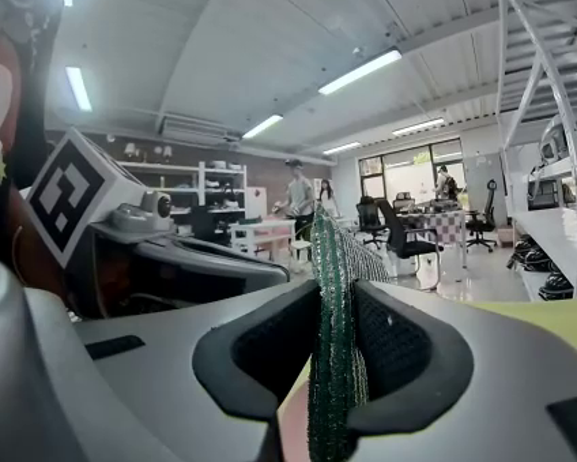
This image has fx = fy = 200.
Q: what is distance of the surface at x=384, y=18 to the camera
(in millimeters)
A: 1271 millimeters
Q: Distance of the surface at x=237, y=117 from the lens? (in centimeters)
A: 384.6 centimeters
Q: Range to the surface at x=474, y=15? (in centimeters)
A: 79.8 centimeters
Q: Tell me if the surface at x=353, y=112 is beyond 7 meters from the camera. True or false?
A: false
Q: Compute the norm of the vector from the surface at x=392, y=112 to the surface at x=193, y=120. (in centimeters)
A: 413.2 centimeters
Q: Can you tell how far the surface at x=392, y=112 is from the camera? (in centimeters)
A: 343.5 centimeters
